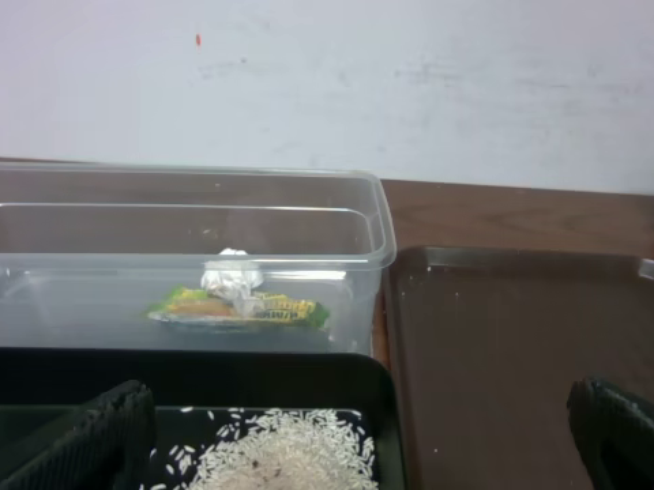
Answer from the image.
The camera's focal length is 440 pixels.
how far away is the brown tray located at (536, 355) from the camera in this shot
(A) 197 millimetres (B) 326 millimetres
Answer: (B) 326 millimetres
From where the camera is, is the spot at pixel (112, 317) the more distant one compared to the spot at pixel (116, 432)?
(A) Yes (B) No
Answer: (A) Yes
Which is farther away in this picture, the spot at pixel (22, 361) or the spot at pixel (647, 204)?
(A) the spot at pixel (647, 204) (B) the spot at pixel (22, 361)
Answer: (A) the spot at pixel (647, 204)
